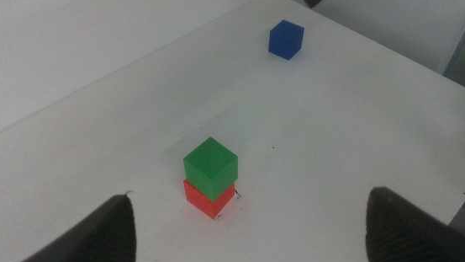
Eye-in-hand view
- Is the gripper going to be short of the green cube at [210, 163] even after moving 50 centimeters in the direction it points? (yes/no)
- No
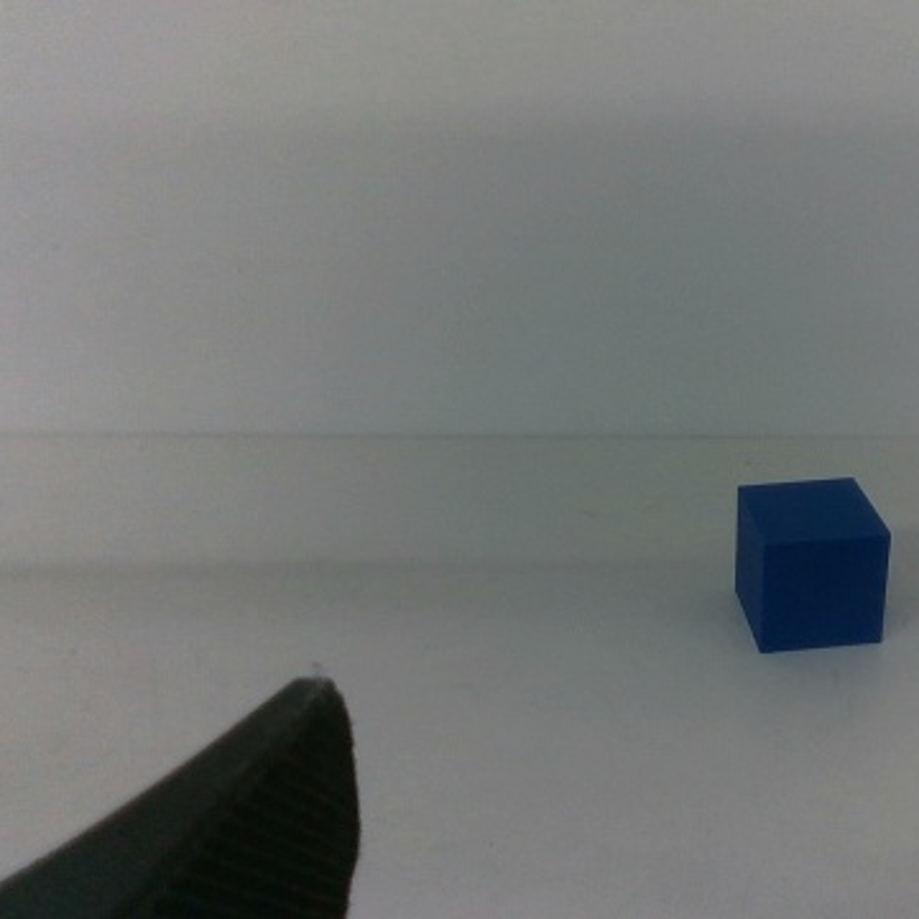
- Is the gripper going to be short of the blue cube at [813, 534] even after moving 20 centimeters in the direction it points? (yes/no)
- Yes
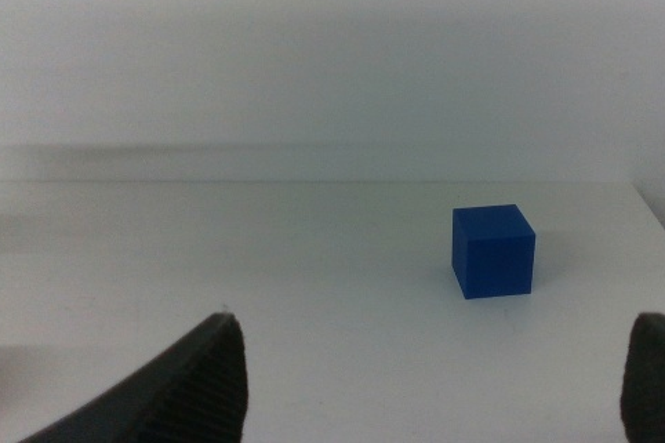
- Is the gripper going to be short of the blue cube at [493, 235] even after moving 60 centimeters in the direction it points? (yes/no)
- No
